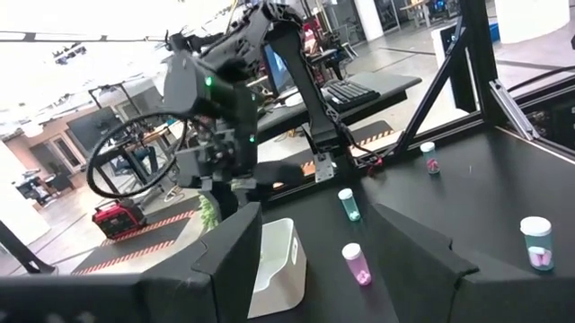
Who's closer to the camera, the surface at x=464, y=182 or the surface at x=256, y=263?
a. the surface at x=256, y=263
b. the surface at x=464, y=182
a
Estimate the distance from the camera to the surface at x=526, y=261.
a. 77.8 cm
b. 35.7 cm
b
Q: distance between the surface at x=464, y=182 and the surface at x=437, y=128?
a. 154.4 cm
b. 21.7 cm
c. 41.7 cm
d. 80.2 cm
b
